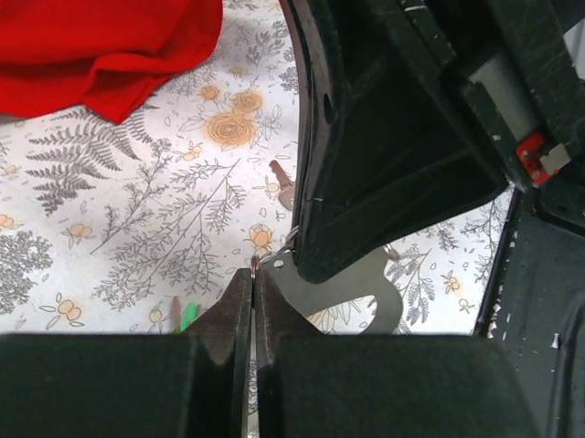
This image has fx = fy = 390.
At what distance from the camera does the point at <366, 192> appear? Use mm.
137
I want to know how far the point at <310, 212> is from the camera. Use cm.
14.0
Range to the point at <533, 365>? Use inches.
9.8
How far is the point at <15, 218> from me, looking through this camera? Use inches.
10.8
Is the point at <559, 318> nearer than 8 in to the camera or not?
Nope
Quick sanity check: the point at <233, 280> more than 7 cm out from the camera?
Yep
